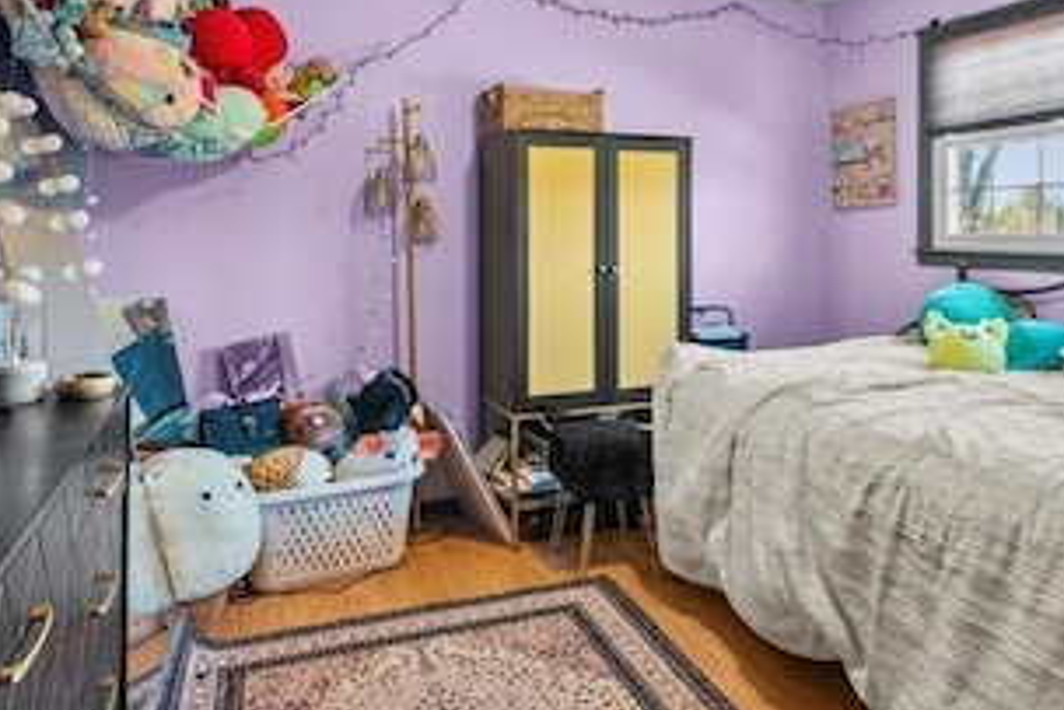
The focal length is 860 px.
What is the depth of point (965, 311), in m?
3.408
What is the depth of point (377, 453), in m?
3.137
